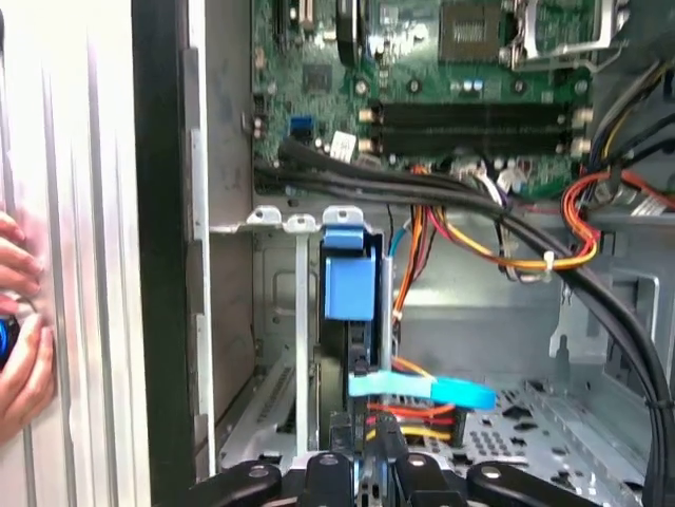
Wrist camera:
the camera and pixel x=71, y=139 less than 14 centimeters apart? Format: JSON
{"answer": false}
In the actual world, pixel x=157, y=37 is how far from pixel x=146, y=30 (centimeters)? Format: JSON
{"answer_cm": 0.5}
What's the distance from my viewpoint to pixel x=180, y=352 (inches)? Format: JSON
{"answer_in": 6.8}
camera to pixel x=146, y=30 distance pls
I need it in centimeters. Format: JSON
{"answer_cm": 16.0}
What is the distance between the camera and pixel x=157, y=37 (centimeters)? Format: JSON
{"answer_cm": 16.0}
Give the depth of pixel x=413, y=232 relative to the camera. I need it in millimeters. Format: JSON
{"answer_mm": 262}
